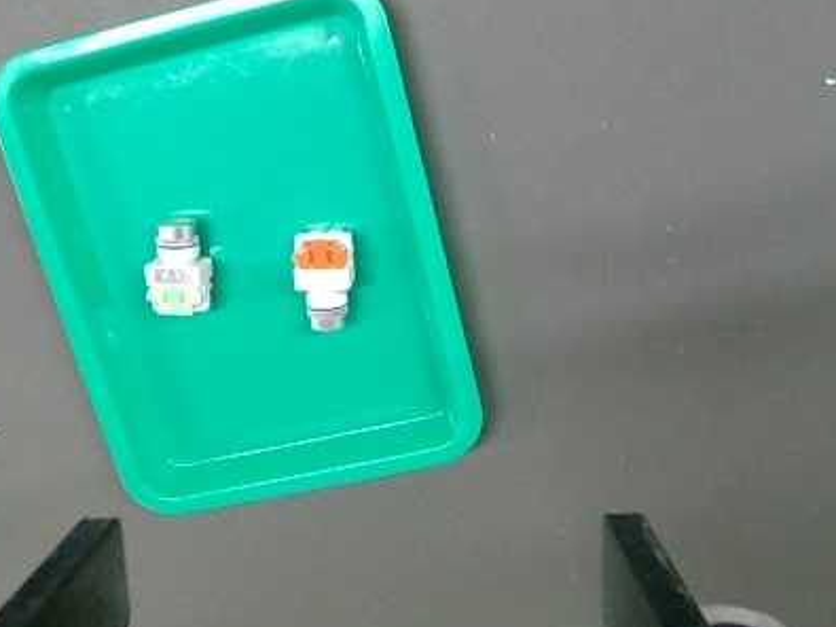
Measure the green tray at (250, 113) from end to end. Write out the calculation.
Real span ≈ 33.2 cm
Edge pixels: (175, 13), (299, 491)
Span in pixels = sqrt((299 - 175)^2 + (491 - 13)^2) = 494 px
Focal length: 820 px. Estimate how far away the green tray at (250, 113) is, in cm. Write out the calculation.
Depth = focal length * real span / span in pixels = 820 * 33.2 / 494 = 55.1 cm
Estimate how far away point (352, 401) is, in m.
0.590
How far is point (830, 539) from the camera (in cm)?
59.5
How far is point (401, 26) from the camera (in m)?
0.525
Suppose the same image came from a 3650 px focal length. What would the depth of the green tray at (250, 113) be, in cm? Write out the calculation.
Depth = focal length * real span / span in pixels = 3650 * 33.2 / 494 = 245.3 cm
